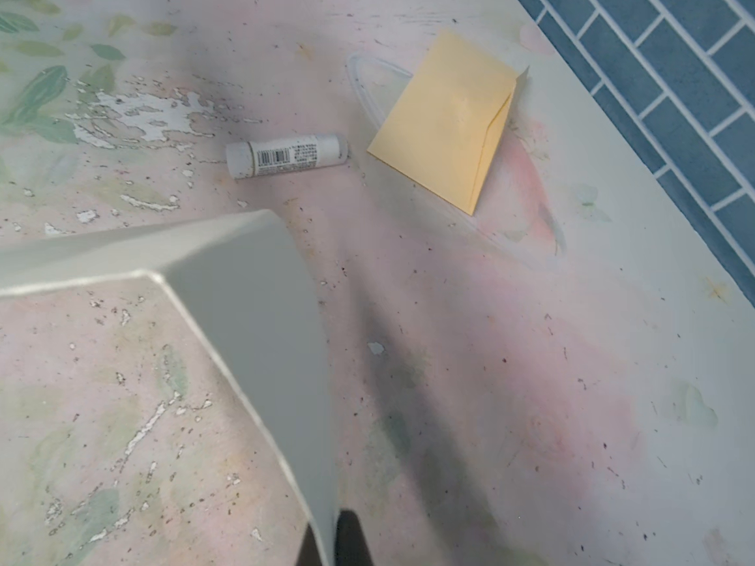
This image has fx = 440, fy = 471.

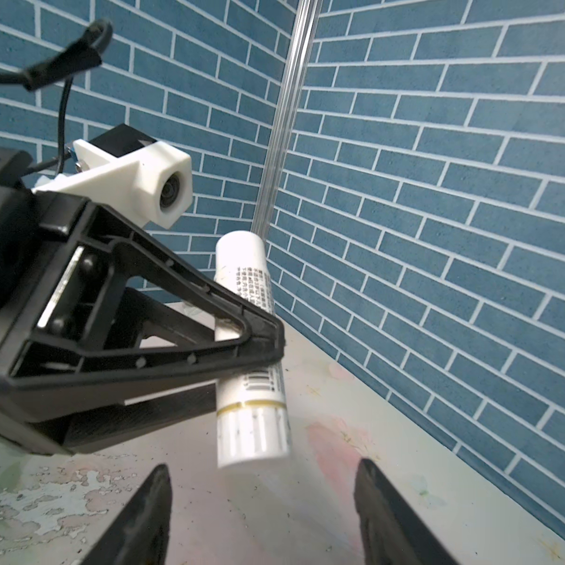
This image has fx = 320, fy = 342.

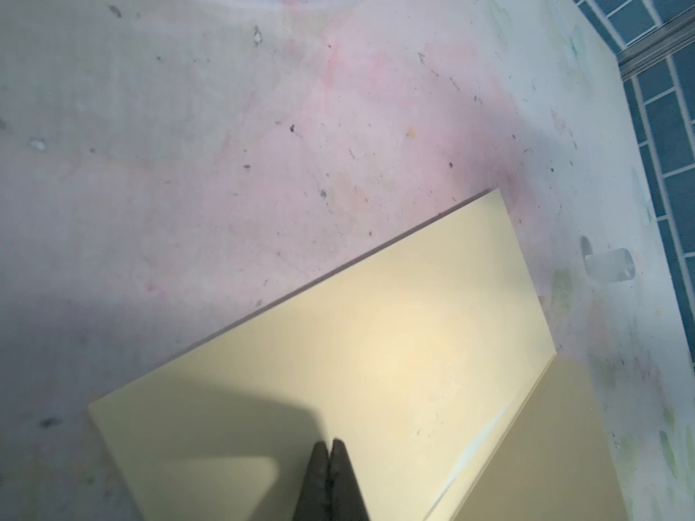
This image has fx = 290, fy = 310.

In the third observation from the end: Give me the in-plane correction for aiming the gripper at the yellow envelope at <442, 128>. right 0.121 m / up 0.018 m
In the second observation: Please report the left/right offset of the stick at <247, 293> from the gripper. left 0.003 m
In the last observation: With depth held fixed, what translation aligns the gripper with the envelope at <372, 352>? right 0.019 m / up 0.013 m
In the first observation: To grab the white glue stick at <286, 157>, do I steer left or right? left
